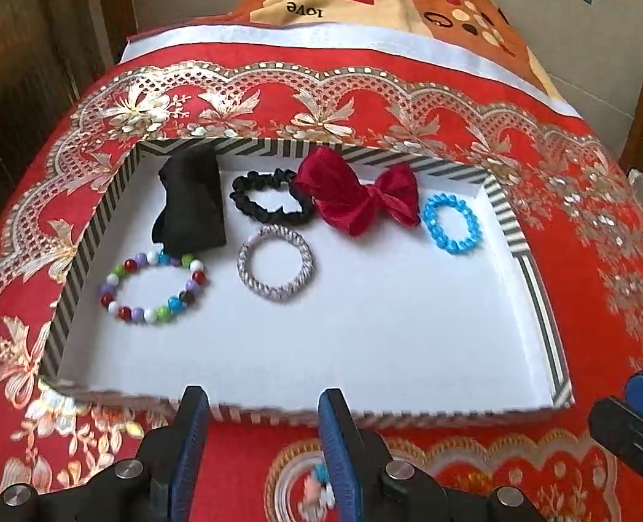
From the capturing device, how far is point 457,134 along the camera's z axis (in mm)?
431

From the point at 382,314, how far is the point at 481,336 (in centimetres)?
7.8

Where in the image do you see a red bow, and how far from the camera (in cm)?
(358, 193), 30.1 cm

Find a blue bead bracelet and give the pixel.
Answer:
[450, 223]

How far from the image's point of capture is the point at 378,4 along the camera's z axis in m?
0.48

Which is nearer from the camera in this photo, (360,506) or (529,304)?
(360,506)

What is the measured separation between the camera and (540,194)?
0.39 meters

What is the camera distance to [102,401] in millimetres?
178

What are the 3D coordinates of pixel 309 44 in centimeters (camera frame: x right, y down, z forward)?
(-0.4, -28.9, 44.6)

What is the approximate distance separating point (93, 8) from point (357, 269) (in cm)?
72.3

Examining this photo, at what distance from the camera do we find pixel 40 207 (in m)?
0.29

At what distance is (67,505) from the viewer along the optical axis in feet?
0.18

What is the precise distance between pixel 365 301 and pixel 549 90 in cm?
59.1

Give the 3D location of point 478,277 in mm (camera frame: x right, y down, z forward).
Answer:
(130, 10, 293)

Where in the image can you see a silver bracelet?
[276, 264]

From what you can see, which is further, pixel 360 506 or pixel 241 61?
pixel 241 61

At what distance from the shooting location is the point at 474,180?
34.3 cm

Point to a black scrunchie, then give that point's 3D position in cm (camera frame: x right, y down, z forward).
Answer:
(269,196), at (-4.3, -5.5, 31.7)

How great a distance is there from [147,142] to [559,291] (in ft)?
1.30

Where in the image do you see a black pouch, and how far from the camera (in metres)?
[192,207], 0.257 metres

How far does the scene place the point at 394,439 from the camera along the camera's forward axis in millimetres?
206

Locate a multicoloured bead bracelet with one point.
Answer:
(152, 295)
